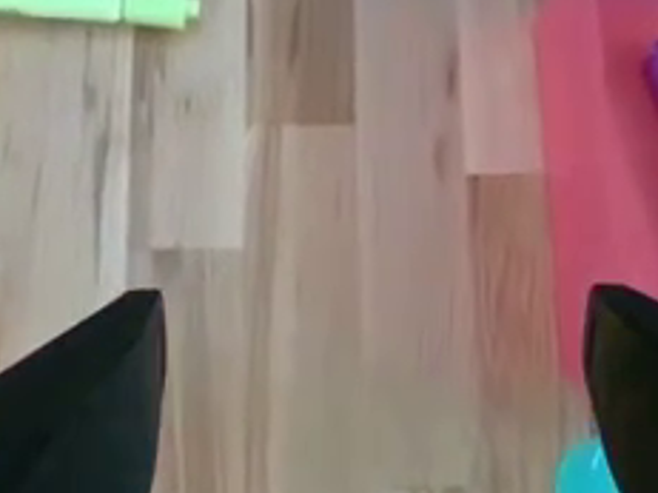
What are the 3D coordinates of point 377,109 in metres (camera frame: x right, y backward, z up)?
(0.019, -0.367, 0.055)

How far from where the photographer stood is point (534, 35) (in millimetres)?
381

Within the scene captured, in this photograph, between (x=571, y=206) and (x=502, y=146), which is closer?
(x=571, y=206)

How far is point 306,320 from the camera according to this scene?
34.9cm

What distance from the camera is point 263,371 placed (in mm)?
344

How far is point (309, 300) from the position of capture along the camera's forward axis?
351mm

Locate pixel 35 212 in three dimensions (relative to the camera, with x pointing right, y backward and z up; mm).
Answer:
(-109, -339, 13)

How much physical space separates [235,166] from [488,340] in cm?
11.8

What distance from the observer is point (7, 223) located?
1.103 ft

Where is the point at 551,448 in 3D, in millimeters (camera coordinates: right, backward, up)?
(83, -357, -75)

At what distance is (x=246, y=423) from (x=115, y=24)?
0.528ft

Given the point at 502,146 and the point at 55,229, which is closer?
the point at 55,229

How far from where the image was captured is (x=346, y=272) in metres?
0.35

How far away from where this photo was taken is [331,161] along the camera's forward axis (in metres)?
0.36

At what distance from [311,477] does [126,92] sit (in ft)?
0.52

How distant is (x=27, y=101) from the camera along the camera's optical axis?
0.34m

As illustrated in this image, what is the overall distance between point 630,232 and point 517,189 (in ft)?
0.16

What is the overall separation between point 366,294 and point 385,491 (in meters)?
0.07

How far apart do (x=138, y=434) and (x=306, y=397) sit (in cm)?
25.4

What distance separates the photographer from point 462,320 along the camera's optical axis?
0.36 m
